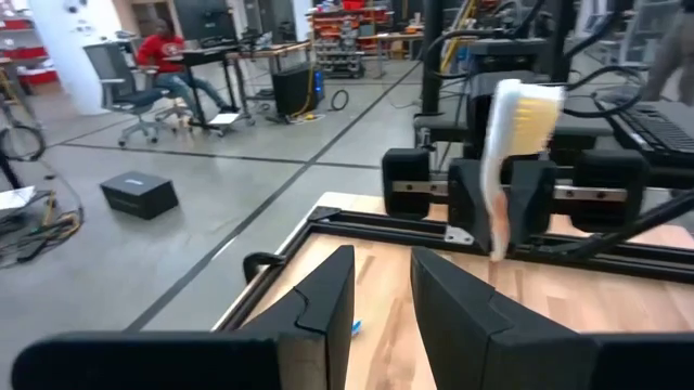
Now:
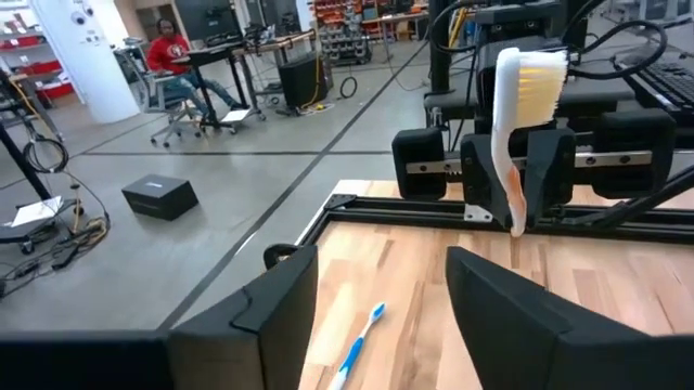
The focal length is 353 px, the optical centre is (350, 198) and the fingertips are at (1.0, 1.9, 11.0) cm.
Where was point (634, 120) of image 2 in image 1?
[613, 159]
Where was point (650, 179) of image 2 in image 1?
[623, 215]
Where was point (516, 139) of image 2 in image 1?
[504, 166]
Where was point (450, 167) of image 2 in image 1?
[436, 188]
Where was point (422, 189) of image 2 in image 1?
[406, 207]
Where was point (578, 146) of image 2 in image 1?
[558, 179]
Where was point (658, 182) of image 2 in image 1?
[630, 219]
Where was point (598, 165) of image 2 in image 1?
[576, 198]
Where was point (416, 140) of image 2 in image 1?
[405, 159]
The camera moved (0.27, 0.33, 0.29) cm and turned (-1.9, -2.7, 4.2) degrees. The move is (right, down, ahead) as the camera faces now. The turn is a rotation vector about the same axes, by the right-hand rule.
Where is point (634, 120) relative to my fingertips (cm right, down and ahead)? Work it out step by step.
Match in image 1: (613, 159)
Lens distortion: small
With the camera's turn undone = (613, 159) rotated by (1.9, 2.7, -4.2) degrees = (637, 125)
Parallax in y = 125 - 120 = 5 px, too small to triangulate
Depth by eye ≈ 22.5 cm
Right of the camera ≈ 18.5 cm
Down from the camera ≈ -5.0 cm
Offset = (right, down, depth) - fingertips = (18.5, -5.0, 22.5) - (1.0, 1.9, 11.0) = (17.5, -6.9, 11.5) cm
Between the fingers? no
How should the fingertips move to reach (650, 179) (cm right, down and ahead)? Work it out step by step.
Match in image 1: (623, 215)
Lens distortion: small
With the camera's turn undone = (623, 215) rotated by (1.9, 2.7, -4.2) degrees = (651, 182)
Parallax in y = 182 - 179 = 3 px, too small to triangulate
Depth by eye ≈ 23.9 cm
Right of the camera ≈ 20.6 cm
Down from the camera ≈ -1.3 cm
Offset = (right, down, depth) - fingertips = (20.6, -1.3, 23.9) - (1.0, 1.9, 11.0) = (19.6, -3.2, 12.9) cm
Between the fingers? no
